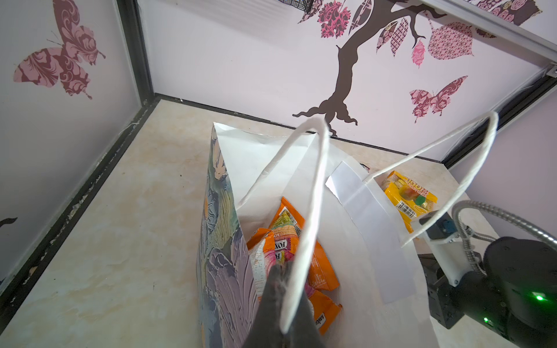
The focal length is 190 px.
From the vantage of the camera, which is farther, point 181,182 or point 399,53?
point 399,53

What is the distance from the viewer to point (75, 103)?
14.49 inches

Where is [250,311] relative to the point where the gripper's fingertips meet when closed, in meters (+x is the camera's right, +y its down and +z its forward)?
(-0.015, 0.019, 0.006)

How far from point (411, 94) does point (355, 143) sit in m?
0.242

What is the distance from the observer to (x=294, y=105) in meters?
0.665

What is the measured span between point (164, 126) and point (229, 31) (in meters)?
0.290

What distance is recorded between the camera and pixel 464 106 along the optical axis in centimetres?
71.9

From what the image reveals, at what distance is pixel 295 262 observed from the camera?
85 mm

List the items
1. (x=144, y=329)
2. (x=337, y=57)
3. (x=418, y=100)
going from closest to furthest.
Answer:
(x=144, y=329)
(x=337, y=57)
(x=418, y=100)

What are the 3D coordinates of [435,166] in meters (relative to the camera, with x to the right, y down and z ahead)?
(0.638, 0.005, 0.800)

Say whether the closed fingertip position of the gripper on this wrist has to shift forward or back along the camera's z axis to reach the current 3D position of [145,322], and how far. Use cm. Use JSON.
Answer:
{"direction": "forward", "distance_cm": 18.2}

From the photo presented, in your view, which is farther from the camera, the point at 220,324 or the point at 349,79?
the point at 349,79

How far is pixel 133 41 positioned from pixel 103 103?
0.166m

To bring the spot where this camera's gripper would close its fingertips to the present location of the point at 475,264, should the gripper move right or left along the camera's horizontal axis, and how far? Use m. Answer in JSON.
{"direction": "right", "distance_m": 0.263}

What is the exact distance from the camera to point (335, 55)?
0.572 m

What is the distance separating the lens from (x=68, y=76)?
34.6cm

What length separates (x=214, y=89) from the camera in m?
0.608

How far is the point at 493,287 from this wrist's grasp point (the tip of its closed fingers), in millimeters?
312

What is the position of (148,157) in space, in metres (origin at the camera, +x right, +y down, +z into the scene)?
(-0.301, -0.017, 0.441)

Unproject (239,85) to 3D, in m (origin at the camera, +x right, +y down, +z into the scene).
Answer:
(-0.130, -0.233, 0.605)

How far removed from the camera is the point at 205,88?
23.72 inches

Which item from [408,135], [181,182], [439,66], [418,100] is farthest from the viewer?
[408,135]

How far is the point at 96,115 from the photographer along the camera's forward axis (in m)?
0.425

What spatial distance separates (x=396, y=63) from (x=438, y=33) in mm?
117

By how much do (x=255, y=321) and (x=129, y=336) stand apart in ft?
1.081

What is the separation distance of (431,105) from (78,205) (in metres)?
1.041
